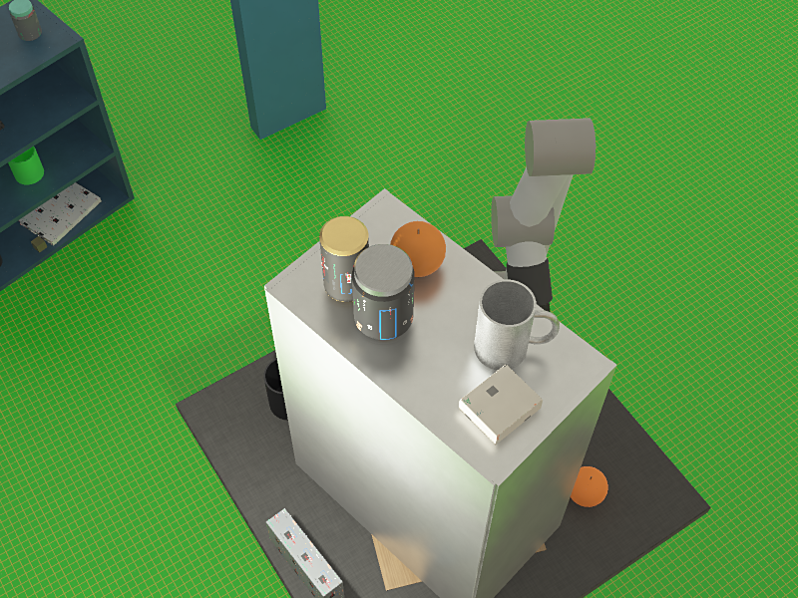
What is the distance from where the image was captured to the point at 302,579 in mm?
1911

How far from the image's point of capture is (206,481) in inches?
115.85

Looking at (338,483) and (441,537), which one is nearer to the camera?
(441,537)

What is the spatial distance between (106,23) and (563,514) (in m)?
2.759

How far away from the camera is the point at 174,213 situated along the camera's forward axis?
343.9 cm

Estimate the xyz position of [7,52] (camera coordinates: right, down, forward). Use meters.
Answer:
(-1.036, -0.653, 2.865)

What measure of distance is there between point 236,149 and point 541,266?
2.001 metres

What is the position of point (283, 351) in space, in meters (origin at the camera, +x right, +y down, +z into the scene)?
(-0.177, 0.081, 1.665)

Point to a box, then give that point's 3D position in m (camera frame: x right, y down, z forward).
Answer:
(303, 557), at (-0.164, 0.445, 1.860)

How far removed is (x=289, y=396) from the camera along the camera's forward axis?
1795mm

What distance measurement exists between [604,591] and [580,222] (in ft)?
3.891

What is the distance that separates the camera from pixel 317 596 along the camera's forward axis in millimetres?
1876

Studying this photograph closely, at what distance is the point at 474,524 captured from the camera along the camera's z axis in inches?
60.43

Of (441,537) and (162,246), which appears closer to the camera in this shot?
(441,537)

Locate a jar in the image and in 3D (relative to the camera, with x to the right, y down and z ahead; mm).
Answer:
(383, 291), at (-20, -10, 1400)

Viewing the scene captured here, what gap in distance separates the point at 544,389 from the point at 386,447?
0.272m

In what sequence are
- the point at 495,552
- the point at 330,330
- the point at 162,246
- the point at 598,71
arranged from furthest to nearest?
1. the point at 598,71
2. the point at 162,246
3. the point at 495,552
4. the point at 330,330

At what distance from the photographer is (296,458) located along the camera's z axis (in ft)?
6.636

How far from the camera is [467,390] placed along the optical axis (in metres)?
1.461
